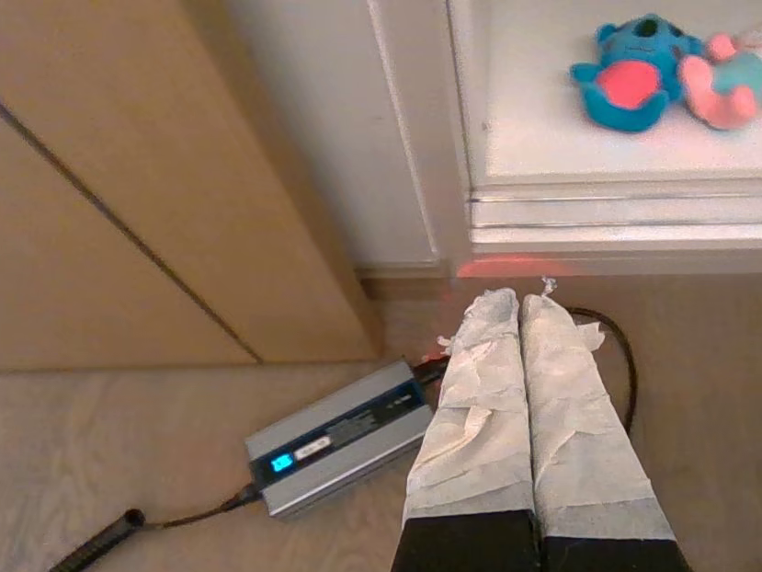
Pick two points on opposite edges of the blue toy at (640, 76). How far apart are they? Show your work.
Physical size ~ 12.3 cm
Opposite edges: (598, 53), (678, 98)
Apparent size = sqrt((678 - 598)**2 + (98 - 53)**2) = 92 px
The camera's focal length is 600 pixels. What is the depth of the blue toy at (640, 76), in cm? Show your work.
Distance from the camera = focal length * physical size / apparent size = 600 * 12.3 / 92 = 80.2 cm
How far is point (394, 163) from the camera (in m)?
0.61
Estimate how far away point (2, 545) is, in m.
0.73
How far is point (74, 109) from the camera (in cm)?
39.4
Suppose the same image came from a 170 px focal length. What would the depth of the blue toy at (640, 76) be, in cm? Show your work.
Distance from the camera = focal length * physical size / apparent size = 170 * 12.3 / 92 = 22.7 cm
